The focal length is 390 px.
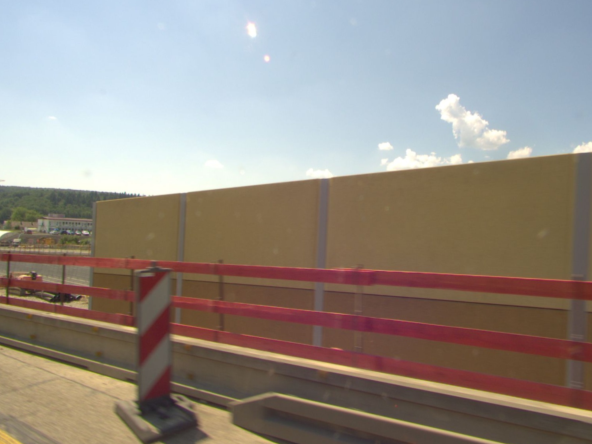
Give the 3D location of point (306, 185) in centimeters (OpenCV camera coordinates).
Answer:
(26, -83, 928)

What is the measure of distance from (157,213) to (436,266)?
352 inches

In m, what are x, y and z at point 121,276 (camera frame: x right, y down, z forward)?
(-5.86, 1.80, 13.77)

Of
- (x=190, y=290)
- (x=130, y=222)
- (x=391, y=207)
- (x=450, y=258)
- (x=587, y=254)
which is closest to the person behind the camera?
(x=587, y=254)

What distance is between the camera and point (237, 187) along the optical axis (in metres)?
10.6

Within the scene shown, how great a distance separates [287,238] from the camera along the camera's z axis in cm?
956

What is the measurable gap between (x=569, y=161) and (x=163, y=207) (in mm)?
10770

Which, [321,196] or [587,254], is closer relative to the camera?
[587,254]

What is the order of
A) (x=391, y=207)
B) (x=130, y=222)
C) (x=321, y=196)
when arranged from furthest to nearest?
1. (x=130, y=222)
2. (x=321, y=196)
3. (x=391, y=207)

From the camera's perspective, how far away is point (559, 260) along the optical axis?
20.0 ft

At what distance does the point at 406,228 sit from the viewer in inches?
305

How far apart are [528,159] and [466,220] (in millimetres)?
1442

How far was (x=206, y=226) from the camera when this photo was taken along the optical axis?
11.4 meters

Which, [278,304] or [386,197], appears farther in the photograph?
[278,304]

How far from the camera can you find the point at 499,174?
6.72 m

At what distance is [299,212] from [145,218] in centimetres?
617

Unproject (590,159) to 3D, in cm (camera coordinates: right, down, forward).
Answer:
(472, -97, 594)

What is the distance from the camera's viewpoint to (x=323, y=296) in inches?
349

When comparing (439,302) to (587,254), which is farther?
(439,302)

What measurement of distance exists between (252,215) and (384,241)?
12.3 ft

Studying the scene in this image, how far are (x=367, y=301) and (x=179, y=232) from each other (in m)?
6.52

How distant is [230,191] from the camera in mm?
10808

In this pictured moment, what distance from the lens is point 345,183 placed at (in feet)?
28.4
